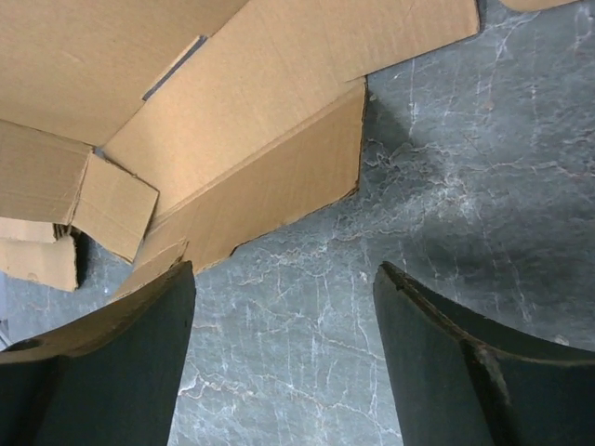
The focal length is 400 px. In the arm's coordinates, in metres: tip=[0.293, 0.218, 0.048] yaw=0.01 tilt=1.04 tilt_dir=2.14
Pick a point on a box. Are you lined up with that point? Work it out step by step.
Box: pixel (209, 88)
Where the gripper would land if lowered vertically: (344, 257)
Offset right in the image ≈ -0.072 m
Offset up in the image ≈ 0.083 m
Image right, in the arm's axes = (cos(yaw), sin(yaw)) = (cos(0.01), sin(0.01)) = (1.000, 0.010)
Image up, in the arm's axes = (-sin(yaw), cos(yaw)) = (-0.010, 1.000)
Move = offset right * image right + offset up * image up = -0.072 * (1.000, 0.010) + 0.083 * (-0.010, 1.000) = (-0.073, 0.082) m
Target = tip + move = (0.293, 0.218) + (-0.073, 0.082) = (0.220, 0.300) m
Length of the move = sqrt((-0.073)^2 + 0.082^2) = 0.110 m
Lined up (within 0.02 m)? 0.110 >= 0.02, so no
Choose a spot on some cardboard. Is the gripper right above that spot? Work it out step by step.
Cardboard: pixel (36, 262)
Where the gripper would land if lowered vertically: (344, 257)
Offset right in the image ≈ -0.431 m
Offset up in the image ≈ -0.049 m
Image right, in the arm's axes = (cos(yaw), sin(yaw)) = (cos(0.01), sin(0.01)) = (1.000, 0.010)
Image up, in the arm's axes = (-sin(yaw), cos(yaw)) = (-0.010, 1.000)
Move = offset right * image right + offset up * image up = -0.431 * (1.000, 0.010) + (-0.049) * (-0.010, 1.000) = (-0.431, -0.053) m
Target = tip + move = (0.293, 0.218) + (-0.431, -0.053) = (-0.138, 0.165) m
Length of the move = sqrt((-0.431)^2 + (-0.053)^2) = 0.434 m
Lined up (within 0.02 m)? 0.434 >= 0.02, so no
